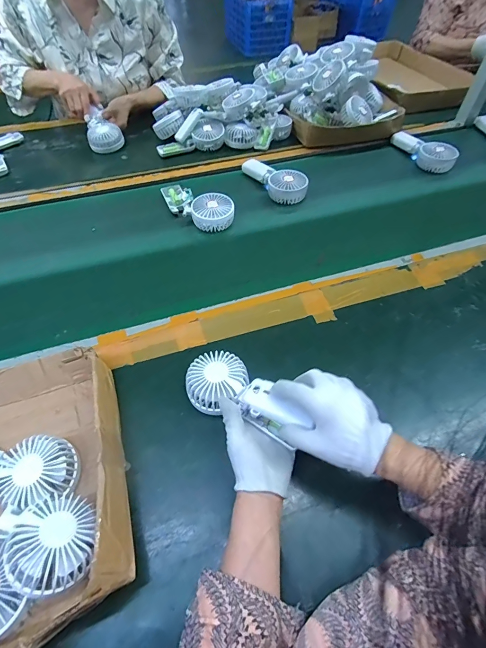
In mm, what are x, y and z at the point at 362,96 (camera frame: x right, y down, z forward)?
(317, -607, 912)

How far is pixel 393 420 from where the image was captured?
502 mm

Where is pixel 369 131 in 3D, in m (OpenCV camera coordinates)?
(0.331, -0.505, 0.902)

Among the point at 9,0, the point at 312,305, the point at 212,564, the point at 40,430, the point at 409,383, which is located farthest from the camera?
the point at 9,0

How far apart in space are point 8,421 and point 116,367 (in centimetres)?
15.8

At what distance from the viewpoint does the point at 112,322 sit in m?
0.688

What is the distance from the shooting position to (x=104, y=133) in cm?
87.2

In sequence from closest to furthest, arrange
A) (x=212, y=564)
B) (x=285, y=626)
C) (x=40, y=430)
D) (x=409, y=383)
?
(x=285, y=626), (x=212, y=564), (x=40, y=430), (x=409, y=383)

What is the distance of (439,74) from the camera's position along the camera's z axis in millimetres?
1217

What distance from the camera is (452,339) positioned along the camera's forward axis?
57.2 centimetres

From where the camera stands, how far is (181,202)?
29.93 inches

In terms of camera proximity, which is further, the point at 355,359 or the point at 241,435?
the point at 355,359

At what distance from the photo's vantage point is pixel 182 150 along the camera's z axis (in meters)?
0.886

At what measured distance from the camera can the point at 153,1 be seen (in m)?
0.851

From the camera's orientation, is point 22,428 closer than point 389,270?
Yes

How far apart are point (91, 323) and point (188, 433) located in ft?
1.052

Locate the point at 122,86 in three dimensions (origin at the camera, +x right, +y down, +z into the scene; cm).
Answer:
(-33.1, -65.5, 93.3)

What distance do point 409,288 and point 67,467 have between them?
61.8cm

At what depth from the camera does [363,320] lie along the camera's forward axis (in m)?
0.593

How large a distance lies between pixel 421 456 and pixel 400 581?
0.402ft

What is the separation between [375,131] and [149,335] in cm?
80.3

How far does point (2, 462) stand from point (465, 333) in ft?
2.275

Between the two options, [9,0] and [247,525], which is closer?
[247,525]
